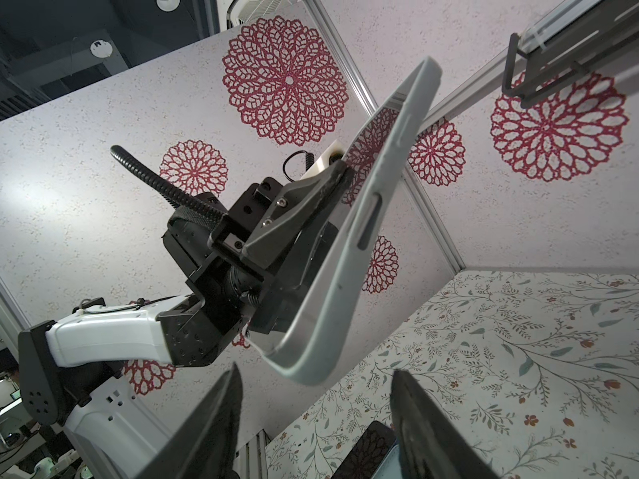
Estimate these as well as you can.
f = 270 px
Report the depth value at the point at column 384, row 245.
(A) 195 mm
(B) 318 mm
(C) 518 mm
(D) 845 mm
(D) 845 mm
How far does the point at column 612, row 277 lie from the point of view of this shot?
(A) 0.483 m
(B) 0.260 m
(A) 0.483 m
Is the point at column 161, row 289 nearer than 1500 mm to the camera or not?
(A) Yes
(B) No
(A) Yes
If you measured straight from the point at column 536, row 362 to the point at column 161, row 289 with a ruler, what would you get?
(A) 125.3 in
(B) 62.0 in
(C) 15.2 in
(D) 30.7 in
(D) 30.7 in
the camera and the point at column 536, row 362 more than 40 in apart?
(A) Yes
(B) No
(B) No
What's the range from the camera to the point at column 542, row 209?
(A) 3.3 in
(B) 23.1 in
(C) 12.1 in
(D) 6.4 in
(B) 23.1 in
